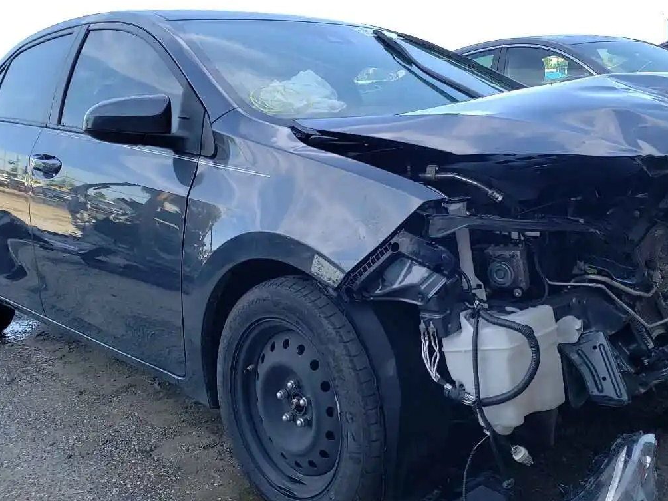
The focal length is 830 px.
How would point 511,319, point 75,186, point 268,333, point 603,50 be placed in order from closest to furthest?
point 511,319, point 268,333, point 75,186, point 603,50

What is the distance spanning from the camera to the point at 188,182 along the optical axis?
2.96 m

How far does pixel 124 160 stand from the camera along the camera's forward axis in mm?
3281

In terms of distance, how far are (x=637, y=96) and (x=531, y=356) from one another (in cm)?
85

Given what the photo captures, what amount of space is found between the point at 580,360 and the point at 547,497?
1.73 ft

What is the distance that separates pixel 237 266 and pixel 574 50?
484 centimetres

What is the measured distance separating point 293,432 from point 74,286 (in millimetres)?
1419

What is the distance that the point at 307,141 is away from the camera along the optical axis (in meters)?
2.66

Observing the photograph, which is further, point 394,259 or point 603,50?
point 603,50

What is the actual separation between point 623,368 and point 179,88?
6.15ft

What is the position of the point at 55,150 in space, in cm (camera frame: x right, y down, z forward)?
(-123, -44, 373)

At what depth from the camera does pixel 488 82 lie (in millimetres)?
3784

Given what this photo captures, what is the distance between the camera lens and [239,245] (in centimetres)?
271

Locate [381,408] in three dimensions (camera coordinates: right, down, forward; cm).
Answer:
(14, 45, 239)

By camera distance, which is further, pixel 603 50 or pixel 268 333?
pixel 603 50

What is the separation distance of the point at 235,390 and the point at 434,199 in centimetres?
105

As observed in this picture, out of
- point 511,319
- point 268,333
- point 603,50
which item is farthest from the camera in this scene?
point 603,50

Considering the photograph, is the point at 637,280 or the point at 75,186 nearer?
the point at 637,280

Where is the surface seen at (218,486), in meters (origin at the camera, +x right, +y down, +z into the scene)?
(-0.42, 0.86, 3.09)

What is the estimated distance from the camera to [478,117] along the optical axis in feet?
7.72

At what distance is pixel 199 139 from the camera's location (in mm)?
2957

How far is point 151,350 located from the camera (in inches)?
128

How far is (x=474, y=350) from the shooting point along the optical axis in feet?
7.46
